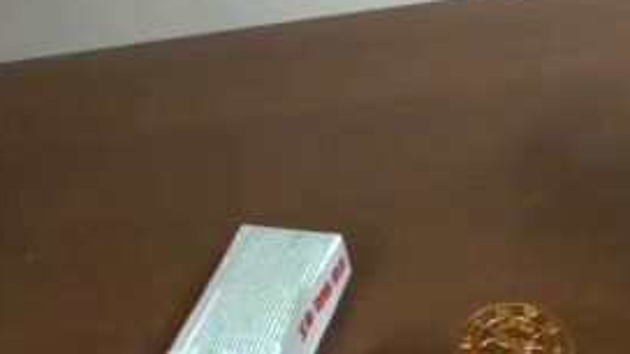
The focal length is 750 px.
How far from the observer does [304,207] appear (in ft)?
1.35

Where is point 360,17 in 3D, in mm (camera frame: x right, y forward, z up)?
(38, 604, 131)

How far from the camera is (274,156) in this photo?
46.0 cm

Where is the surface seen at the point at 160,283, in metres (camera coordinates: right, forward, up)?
(-0.075, 0.383, -0.052)

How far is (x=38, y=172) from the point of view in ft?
1.64

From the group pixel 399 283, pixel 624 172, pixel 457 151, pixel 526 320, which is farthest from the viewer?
pixel 457 151

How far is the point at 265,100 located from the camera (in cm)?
51.7

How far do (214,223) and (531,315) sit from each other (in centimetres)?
20.9

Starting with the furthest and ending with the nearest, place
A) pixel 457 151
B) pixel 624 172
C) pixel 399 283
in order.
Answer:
pixel 457 151, pixel 624 172, pixel 399 283

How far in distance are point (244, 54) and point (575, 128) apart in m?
0.27

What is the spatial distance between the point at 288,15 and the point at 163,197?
9.51 inches

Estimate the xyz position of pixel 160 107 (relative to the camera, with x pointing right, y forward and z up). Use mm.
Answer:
(-108, 541, 50)

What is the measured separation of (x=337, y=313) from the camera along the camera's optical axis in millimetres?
342

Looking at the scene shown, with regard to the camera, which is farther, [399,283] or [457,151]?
[457,151]

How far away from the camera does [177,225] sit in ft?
1.38

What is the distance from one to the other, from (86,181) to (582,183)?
0.29m

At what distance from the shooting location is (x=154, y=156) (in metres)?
0.49

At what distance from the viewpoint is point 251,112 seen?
50.9cm

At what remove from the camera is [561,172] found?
39.3 cm

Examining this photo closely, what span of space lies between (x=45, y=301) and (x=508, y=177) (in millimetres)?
245

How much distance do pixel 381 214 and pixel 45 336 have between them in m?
0.17

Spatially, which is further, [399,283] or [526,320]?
[399,283]
